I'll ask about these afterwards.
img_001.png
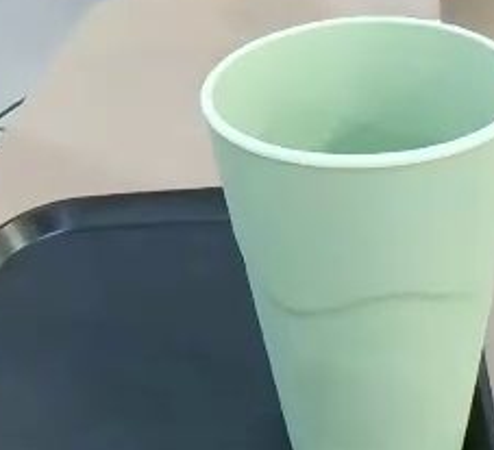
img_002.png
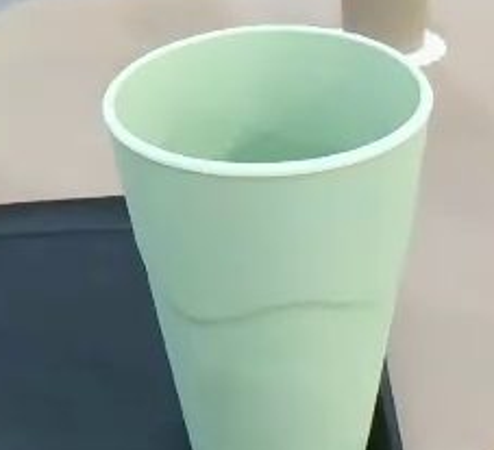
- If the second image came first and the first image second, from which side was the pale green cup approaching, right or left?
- left
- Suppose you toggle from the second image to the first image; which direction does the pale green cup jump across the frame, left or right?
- right
